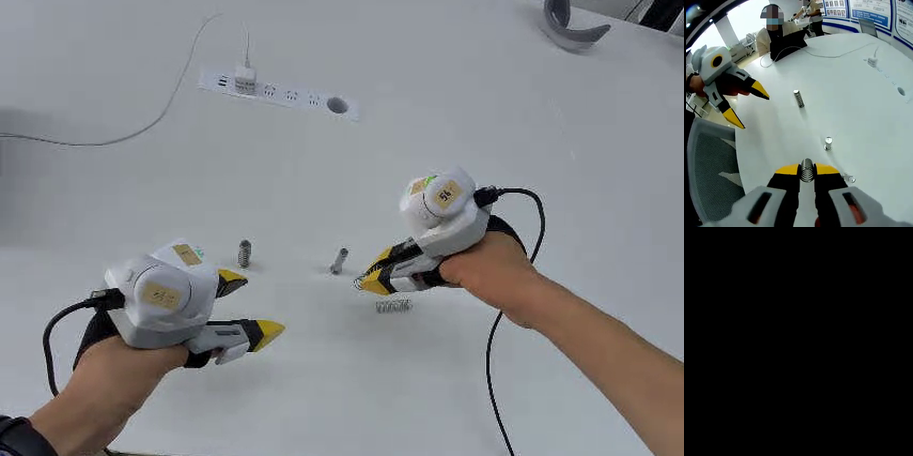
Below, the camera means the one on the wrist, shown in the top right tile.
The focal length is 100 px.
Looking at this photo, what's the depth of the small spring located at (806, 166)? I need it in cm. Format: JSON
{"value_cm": 10.4}
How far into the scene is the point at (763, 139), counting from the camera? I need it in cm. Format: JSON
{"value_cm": 24.5}
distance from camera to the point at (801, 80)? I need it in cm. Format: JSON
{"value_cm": 33.1}
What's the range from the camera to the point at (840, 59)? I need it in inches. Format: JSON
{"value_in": 13.9}
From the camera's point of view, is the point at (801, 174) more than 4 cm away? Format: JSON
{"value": true}
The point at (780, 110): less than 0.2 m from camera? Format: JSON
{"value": false}
